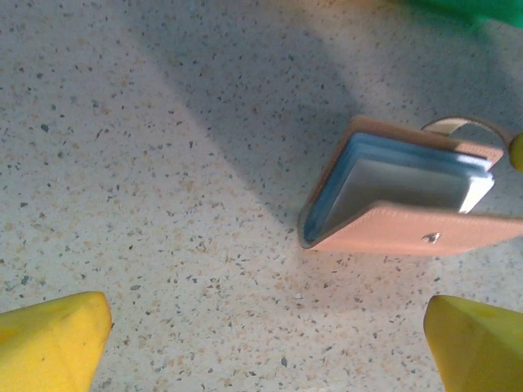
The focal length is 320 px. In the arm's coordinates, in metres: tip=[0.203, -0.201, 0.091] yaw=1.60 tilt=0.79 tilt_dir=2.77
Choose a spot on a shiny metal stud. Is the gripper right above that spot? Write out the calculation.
Shiny metal stud: at (432, 237)
Where the gripper would land: (209, 294)
Offset right in the image: about 0.102 m
Offset up in the image: about 0.029 m
Image right, in the arm's axes = (cos(yaw), sin(yaw)) = (cos(1.60), sin(1.60)) = (-0.029, 1.000)
Image up, in the arm's axes = (-sin(yaw), cos(yaw)) = (-1.000, -0.029)
Move = offset right * image right + offset up * image up = 0.102 * (-0.029, 1.000) + 0.029 * (-1.000, -0.029) = (-0.032, 0.101) m
Target = tip + move = (0.203, -0.201) + (-0.032, 0.101) = (0.171, -0.100) m
Distance to move = sqrt((-0.032)^2 + 0.101^2) = 0.106 m
Lined up (within 0.02 m)? 0.106 >= 0.02, so no
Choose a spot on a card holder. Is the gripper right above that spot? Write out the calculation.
Card holder: at (392, 232)
Where the gripper would land: (209, 294)
Offset right in the image: about 0.080 m
Offset up in the image: about 0.031 m
Image right, in the arm's axes = (cos(yaw), sin(yaw)) = (cos(1.60), sin(1.60)) = (-0.029, 1.000)
Image up, in the arm's axes = (-sin(yaw), cos(yaw)) = (-1.000, -0.029)
Move = offset right * image right + offset up * image up = 0.080 * (-0.029, 1.000) + 0.031 * (-1.000, -0.029) = (-0.033, 0.079) m
Target = tip + move = (0.203, -0.201) + (-0.033, 0.079) = (0.170, -0.122) m
Distance to move = sqrt((-0.033)^2 + 0.079^2) = 0.086 m
Lined up (within 0.02 m)? 0.086 >= 0.02, so no
